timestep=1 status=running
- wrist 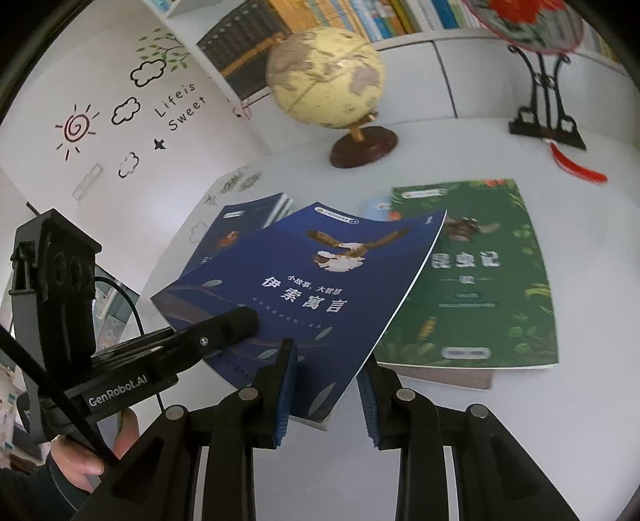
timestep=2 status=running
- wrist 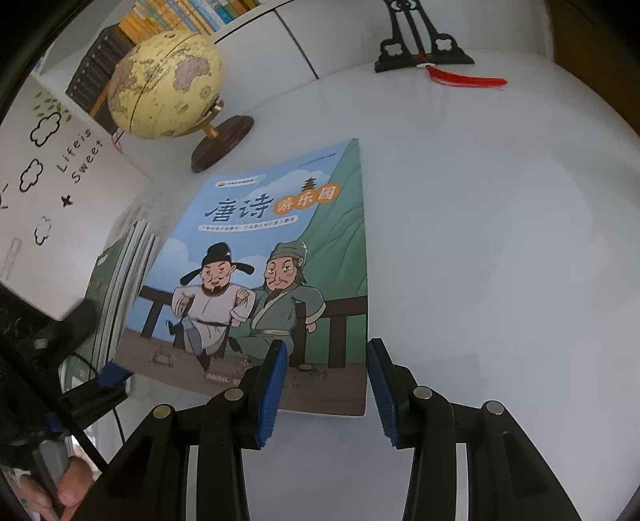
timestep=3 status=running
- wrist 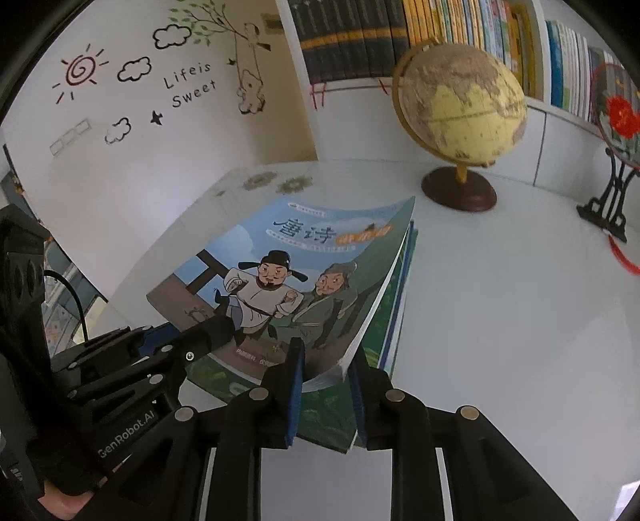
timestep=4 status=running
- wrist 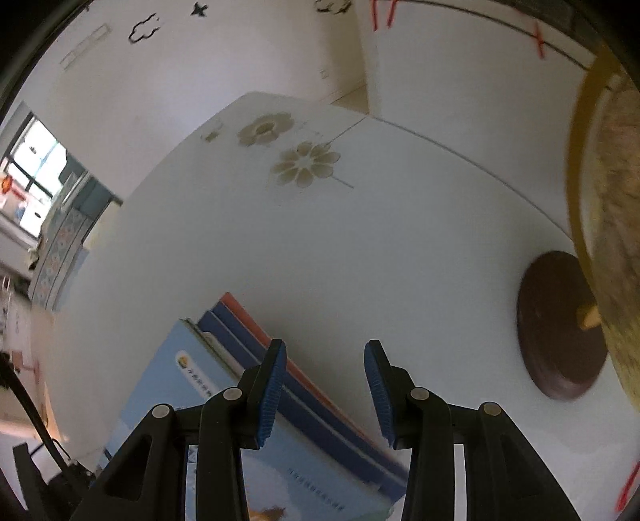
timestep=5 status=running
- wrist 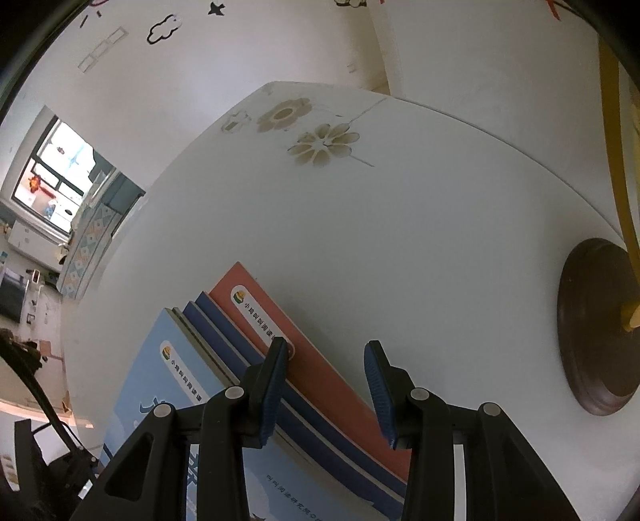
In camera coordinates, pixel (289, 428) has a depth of 10.2 cm.
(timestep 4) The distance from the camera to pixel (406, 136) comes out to 23.9 cm.
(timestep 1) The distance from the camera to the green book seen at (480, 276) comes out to 18.8 cm.
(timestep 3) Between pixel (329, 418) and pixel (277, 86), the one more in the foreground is pixel (329, 418).
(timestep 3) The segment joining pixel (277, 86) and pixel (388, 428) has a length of 255.7 cm.
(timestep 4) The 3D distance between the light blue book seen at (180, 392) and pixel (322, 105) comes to 37.9 cm.
